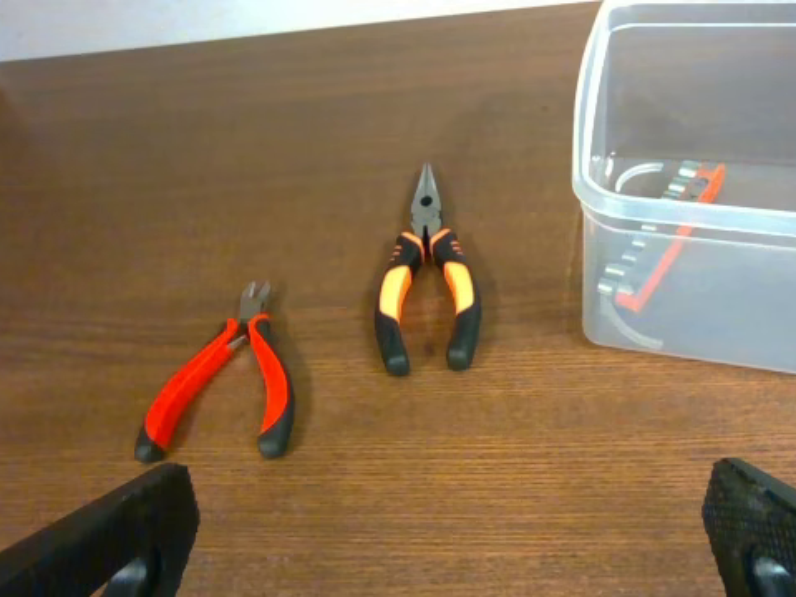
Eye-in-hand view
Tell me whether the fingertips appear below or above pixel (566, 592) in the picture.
The fingertips appear above pixel (566, 592) in the picture.
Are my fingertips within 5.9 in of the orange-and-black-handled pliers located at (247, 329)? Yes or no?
No
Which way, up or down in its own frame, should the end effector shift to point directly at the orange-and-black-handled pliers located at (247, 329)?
To aim directly at the orange-and-black-handled pliers located at (247, 329), the end effector must shift, in its own frame, down.
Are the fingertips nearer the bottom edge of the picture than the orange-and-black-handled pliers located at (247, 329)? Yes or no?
Yes.
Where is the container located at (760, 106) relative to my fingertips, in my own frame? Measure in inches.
Move 7.1 in to the right, 1.4 in up and 10.4 in forward.
